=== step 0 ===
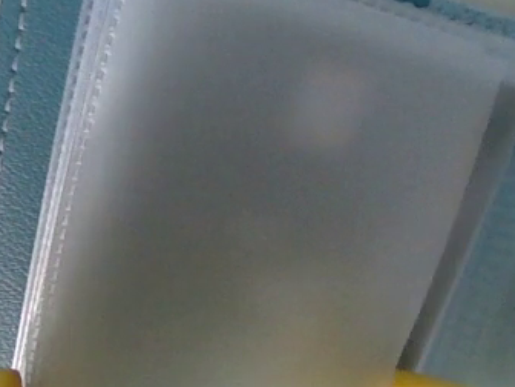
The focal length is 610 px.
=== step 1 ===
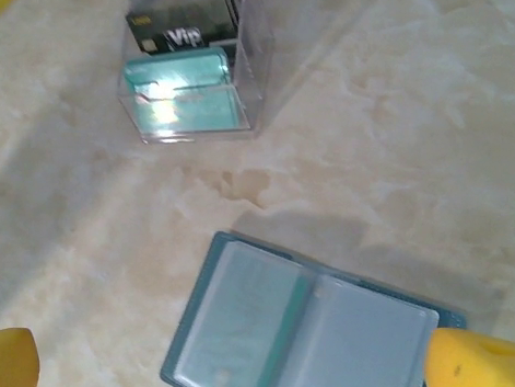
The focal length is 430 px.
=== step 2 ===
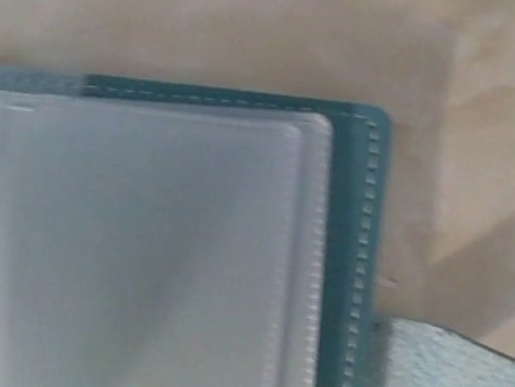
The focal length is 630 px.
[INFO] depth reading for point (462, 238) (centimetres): 13
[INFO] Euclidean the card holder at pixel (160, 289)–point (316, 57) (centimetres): 5
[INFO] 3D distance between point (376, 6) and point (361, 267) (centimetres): 5
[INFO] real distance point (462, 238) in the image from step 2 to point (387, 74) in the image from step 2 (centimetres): 4
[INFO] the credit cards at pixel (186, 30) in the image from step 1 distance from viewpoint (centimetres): 32
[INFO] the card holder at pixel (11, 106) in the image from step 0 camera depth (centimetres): 8
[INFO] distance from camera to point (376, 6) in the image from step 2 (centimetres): 12
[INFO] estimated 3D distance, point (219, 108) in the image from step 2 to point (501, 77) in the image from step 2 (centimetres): 6
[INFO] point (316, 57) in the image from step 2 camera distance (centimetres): 12
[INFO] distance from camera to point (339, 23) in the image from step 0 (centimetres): 8
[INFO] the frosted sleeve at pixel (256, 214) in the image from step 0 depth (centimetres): 8
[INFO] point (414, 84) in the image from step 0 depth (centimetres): 8
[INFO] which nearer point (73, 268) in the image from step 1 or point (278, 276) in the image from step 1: point (278, 276) in the image from step 1
